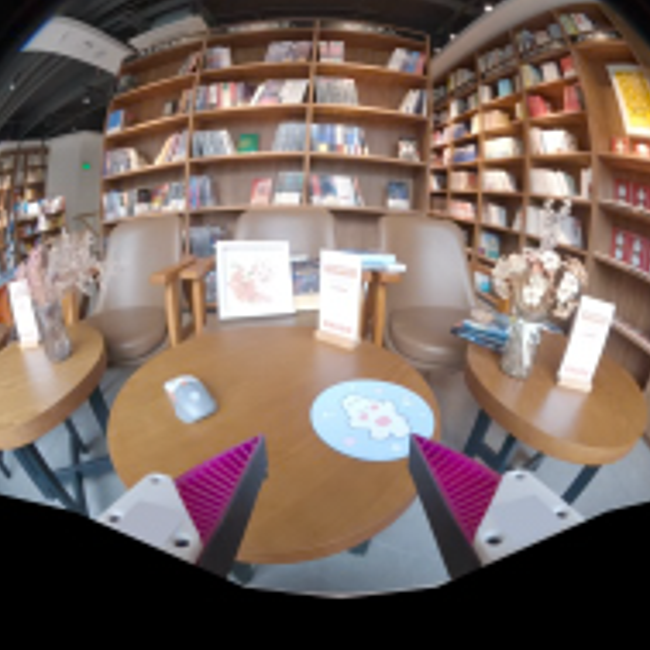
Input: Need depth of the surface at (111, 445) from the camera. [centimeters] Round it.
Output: 35
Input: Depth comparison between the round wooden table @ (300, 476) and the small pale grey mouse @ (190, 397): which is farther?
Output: small pale grey mouse
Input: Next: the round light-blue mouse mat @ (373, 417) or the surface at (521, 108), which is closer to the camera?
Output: round light-blue mouse mat @ (373, 417)
